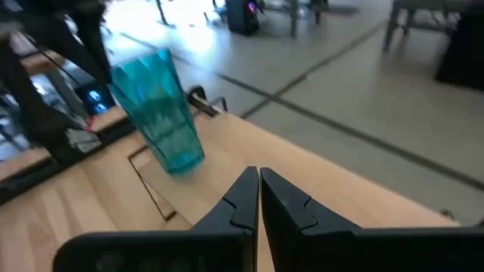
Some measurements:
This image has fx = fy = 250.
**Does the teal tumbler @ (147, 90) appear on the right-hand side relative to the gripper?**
No

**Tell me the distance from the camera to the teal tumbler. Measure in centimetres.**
29.3 cm

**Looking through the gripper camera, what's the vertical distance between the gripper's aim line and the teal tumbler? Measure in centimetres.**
Up 0.3 cm

